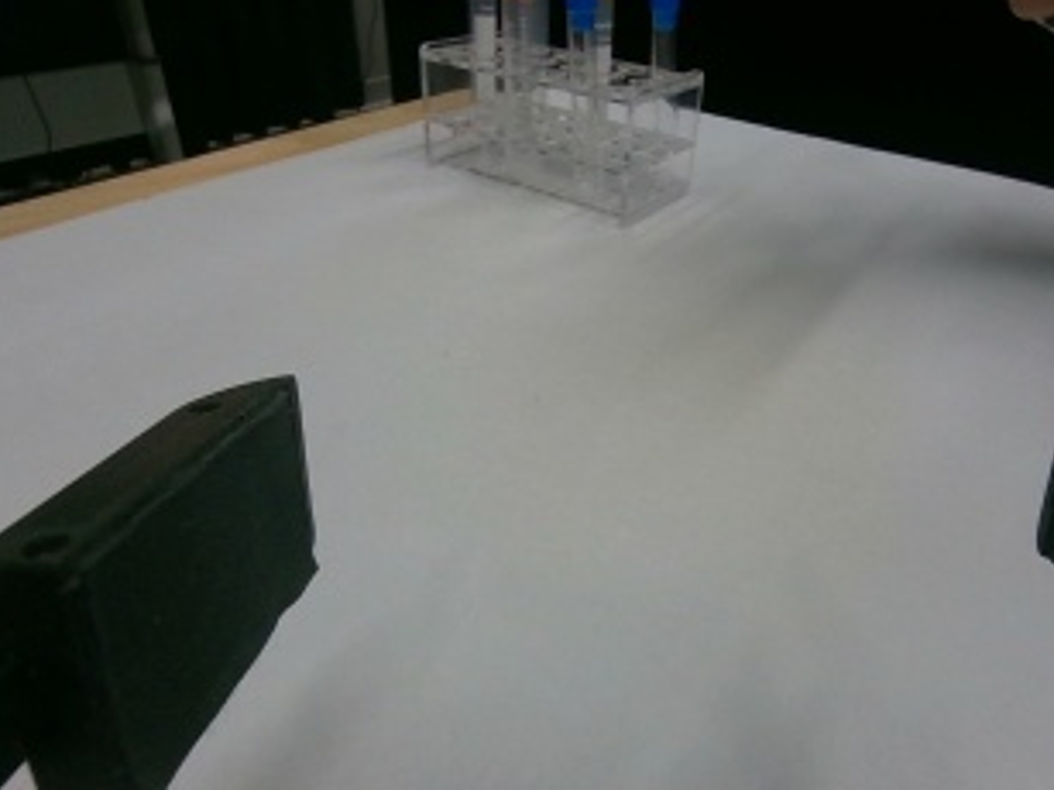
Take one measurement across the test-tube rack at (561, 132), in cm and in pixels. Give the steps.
Actual size ≈ 17.6 cm
Opposite edges: (424, 106), (691, 152)
Size in pixels = √((691 - 424)² + (152 - 106)²) = 271 px
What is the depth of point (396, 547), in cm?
21.9
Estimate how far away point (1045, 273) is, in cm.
40.8
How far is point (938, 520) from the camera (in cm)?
24.3
